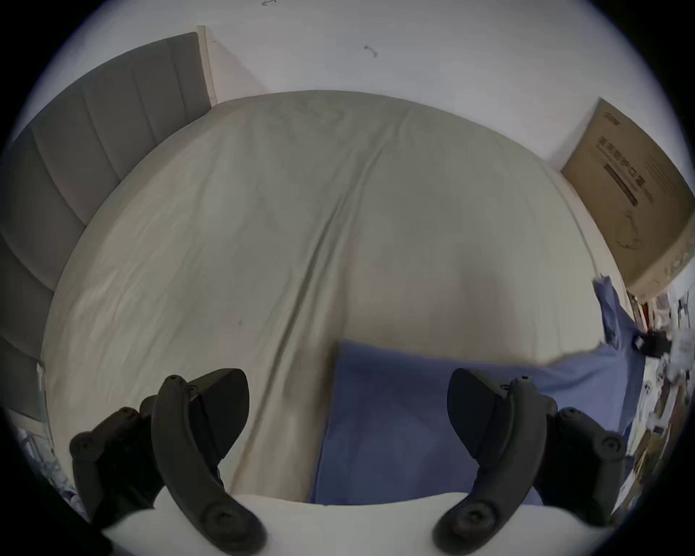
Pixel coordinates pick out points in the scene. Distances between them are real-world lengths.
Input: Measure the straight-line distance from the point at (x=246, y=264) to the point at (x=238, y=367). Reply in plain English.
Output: The straight-line distance between the point at (x=246, y=264) and the point at (x=238, y=367) is 8.2 cm.
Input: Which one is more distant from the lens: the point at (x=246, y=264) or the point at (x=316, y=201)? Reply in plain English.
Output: Looking at the point at (x=246, y=264) and the point at (x=316, y=201), the one further back is the point at (x=316, y=201).
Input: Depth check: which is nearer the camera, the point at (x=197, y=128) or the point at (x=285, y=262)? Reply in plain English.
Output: Weighing the point at (x=197, y=128) against the point at (x=285, y=262) for camera distance, the nearer is the point at (x=285, y=262).
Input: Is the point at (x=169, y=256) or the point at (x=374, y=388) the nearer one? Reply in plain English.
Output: Between the point at (x=169, y=256) and the point at (x=374, y=388), the one more in the foreground is the point at (x=374, y=388).
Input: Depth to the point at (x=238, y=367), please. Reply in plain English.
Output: The range from the camera to the point at (x=238, y=367) is 11.8 cm.
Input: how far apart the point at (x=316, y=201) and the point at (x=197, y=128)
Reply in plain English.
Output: Going straight from the point at (x=316, y=201) to the point at (x=197, y=128) covers 49.3 cm.
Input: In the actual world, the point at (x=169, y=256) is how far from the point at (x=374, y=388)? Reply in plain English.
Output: The point at (x=374, y=388) lies at a distance from the point at (x=169, y=256) of about 22.0 cm.
